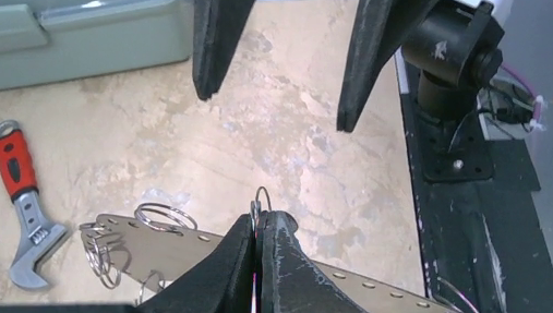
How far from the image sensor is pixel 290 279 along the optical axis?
94mm

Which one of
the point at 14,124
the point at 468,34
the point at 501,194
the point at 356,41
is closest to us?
the point at 356,41

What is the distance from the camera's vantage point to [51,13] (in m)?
0.550

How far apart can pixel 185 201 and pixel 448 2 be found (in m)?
0.329

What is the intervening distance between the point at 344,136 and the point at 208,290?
46.2 centimetres

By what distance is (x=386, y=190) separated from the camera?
48.9cm

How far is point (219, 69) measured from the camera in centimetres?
14.2

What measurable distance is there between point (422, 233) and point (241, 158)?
212 millimetres

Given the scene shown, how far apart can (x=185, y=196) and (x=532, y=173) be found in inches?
14.32

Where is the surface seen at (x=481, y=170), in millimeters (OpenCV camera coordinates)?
(212, 15, 477)

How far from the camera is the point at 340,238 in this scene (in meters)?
0.463

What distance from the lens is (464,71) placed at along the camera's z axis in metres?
0.415

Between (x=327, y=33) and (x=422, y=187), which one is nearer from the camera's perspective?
(x=422, y=187)

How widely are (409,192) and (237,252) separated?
40.3 cm

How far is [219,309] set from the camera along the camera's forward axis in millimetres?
77

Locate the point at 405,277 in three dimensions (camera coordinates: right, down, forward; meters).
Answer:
(0.119, 0.112, 0.433)

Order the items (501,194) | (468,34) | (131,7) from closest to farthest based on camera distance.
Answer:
(468,34) < (501,194) < (131,7)

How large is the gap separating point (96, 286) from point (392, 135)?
0.349 m

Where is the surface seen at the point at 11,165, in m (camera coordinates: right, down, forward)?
(-0.309, 0.010, 0.552)

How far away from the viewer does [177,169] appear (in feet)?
1.765

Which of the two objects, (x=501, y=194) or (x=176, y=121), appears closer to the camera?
(x=501, y=194)

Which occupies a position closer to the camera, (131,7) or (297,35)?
(131,7)

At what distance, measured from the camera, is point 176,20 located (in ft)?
1.901
